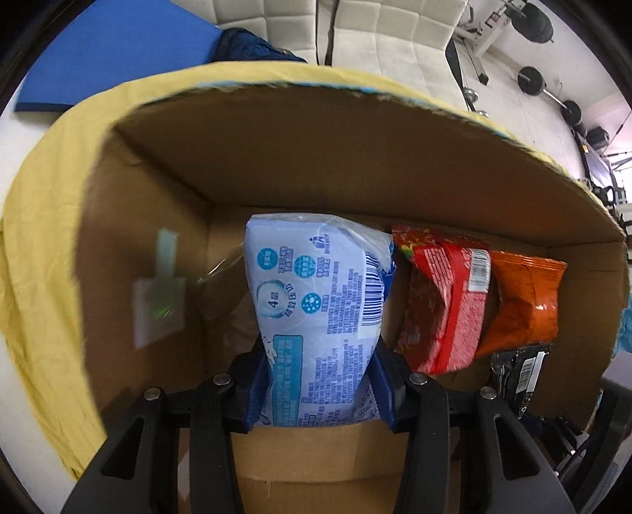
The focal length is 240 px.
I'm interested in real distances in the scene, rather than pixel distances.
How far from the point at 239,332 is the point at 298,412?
0.272ft

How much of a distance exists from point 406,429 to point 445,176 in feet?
0.353

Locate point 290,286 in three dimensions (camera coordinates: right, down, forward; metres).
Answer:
(-0.009, 0.005, 0.078)

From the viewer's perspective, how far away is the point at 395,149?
82mm

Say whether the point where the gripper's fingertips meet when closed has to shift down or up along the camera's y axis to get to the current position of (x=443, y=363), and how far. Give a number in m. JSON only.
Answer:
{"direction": "down", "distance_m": 0.025}

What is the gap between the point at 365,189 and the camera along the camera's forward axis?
0.123 m

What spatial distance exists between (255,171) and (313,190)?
1.40 inches

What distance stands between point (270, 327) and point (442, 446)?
6.6cm

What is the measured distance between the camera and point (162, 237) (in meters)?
0.099

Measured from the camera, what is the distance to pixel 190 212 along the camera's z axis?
12.2 cm

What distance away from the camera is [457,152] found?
7.6 cm

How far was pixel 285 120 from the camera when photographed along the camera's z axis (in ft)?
0.227

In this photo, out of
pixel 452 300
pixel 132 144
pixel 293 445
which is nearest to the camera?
pixel 132 144

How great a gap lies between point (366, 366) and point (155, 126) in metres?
0.122

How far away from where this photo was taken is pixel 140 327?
0.084 meters

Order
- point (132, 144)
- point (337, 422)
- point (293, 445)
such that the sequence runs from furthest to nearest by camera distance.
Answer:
point (293, 445)
point (337, 422)
point (132, 144)

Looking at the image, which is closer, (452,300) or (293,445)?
(452,300)

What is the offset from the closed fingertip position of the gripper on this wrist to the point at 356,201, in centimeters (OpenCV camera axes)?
(2.4, -7.7, 0.9)

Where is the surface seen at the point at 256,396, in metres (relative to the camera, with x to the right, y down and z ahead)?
(-0.020, 0.043, 0.072)

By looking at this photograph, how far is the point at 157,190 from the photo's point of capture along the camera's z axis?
0.287 ft

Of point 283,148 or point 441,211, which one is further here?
point 441,211

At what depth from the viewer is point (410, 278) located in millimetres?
154

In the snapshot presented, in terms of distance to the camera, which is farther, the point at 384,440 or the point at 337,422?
the point at 384,440

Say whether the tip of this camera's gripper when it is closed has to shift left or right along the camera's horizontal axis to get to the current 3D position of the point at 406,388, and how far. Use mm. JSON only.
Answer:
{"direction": "right", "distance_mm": 30}

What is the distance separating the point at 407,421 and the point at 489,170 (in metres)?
0.108

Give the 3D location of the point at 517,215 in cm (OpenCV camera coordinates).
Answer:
(14.0, -3.8, 12.2)

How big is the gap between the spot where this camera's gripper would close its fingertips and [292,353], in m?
0.050
